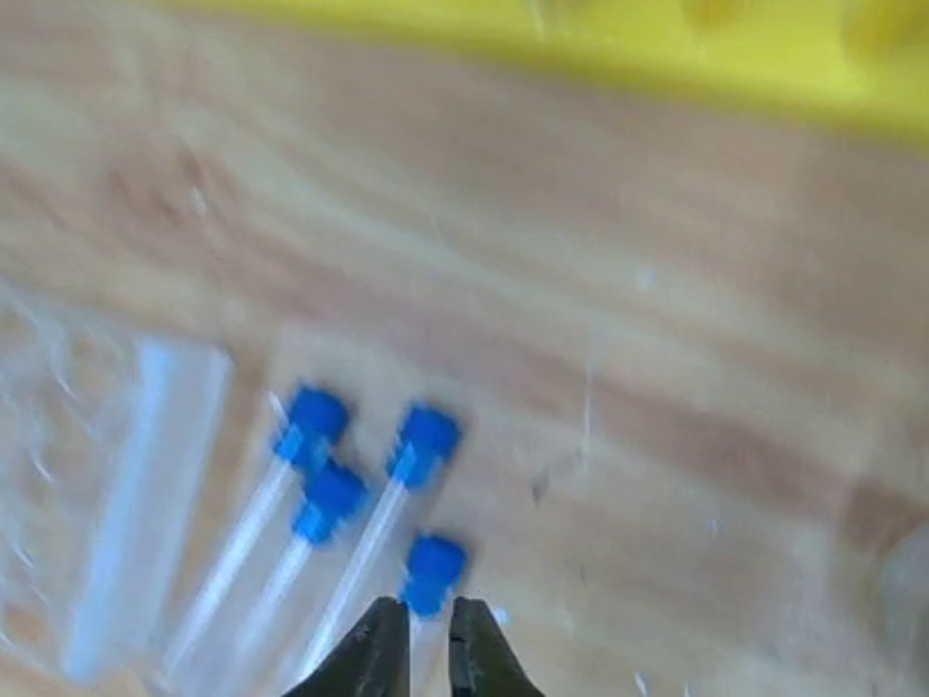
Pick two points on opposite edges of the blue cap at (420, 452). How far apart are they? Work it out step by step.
True span ~ 1.9 cm
Edges: (403, 487), (441, 411)
Span in pixels = sqrt((441 - 403)**2 + (487 - 411)**2) = 85 px
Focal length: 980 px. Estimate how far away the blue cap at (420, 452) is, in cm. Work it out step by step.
Depth = focal length * true span / span in pixels = 980 * 1.9 / 85 = 21.9 cm
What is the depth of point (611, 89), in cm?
21.4
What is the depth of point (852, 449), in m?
0.214
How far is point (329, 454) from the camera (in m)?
0.227
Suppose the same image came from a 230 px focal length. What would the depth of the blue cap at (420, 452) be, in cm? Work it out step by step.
Depth = focal length * true span / span in pixels = 230 * 1.9 / 85 = 5.1 cm
